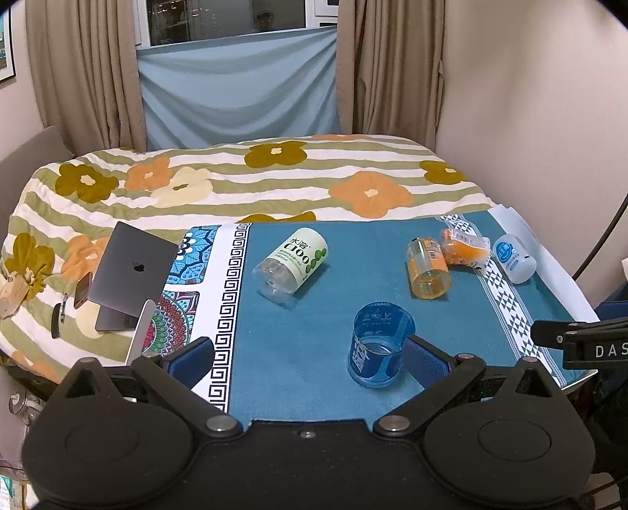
Which of the flowered bedspread at pixel (x=236, y=184) and the point at (x=293, y=51) is the camera farther from?
Answer:
the point at (x=293, y=51)
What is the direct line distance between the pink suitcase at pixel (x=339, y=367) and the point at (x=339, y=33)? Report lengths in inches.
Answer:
pink suitcase not found
Find an orange snack packet. Give the pixel, then the depth in inches.
Answer:
(x=465, y=247), 16.6 inches
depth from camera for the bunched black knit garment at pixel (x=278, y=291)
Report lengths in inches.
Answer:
bunched black knit garment not visible
Report the depth value at the teal tablecloth at pixel (x=314, y=353). Report lengths in inches.
Answer:
14.1 inches
The point at (x=169, y=78) from the point at (x=325, y=136), distance? Report lengths in inches.
Answer:
36.8 inches
Give a pixel on the laptop, and its distance along the optical axis in inches.
Answer:
(x=126, y=279), 24.2 inches
